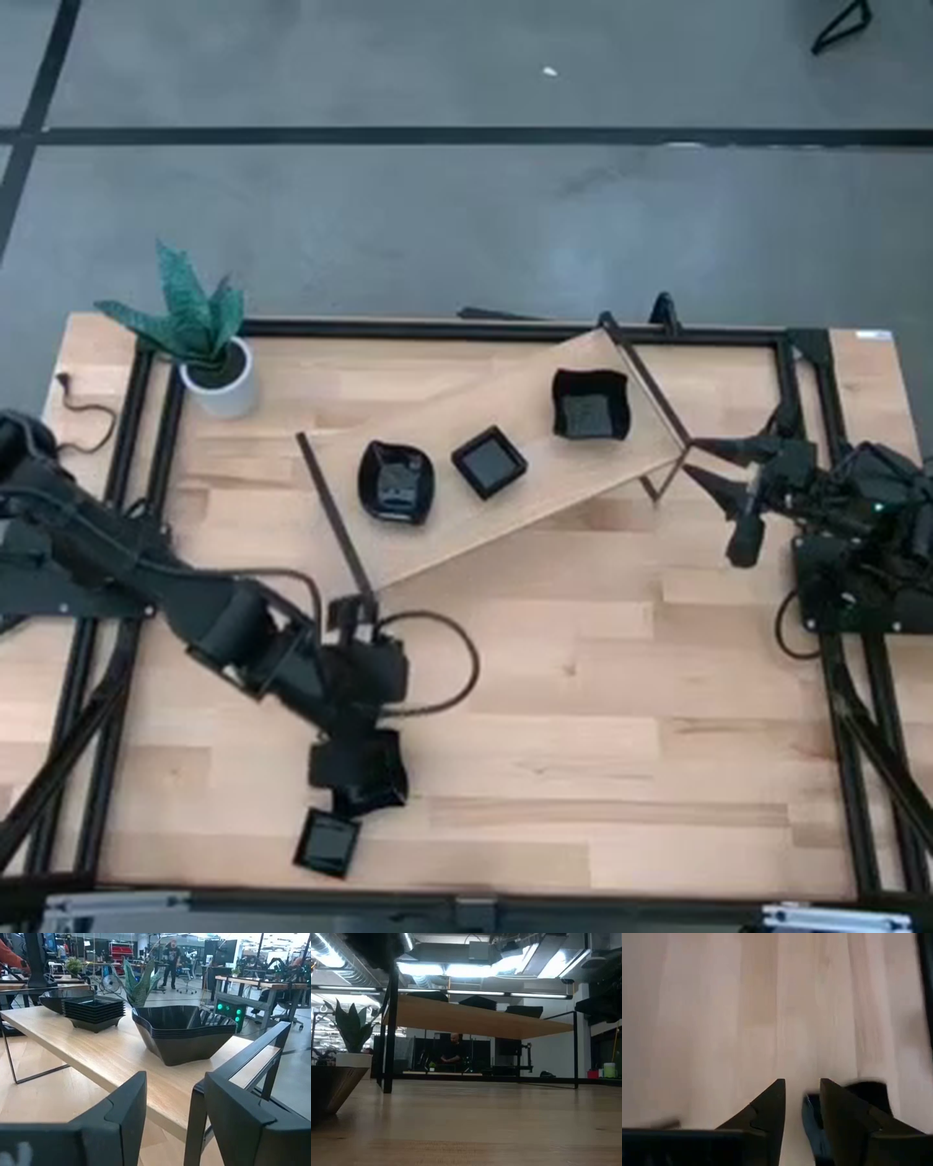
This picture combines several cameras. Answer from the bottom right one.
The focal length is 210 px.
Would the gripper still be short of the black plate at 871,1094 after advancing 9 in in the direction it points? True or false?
False.
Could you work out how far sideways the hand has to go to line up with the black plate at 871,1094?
9.5 cm right.
